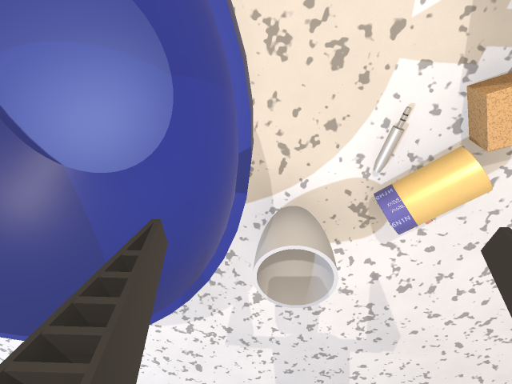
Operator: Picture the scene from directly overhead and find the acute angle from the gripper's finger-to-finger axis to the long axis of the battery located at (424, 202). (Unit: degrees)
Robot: 39
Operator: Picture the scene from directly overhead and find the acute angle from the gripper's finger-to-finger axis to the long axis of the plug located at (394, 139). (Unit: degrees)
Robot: 76
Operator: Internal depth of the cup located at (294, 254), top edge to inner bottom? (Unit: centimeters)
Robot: 5.2
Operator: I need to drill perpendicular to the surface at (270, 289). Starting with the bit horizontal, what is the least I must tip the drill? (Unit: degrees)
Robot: 1
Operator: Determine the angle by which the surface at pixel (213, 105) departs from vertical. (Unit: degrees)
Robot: 37
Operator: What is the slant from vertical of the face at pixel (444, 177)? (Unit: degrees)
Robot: 40
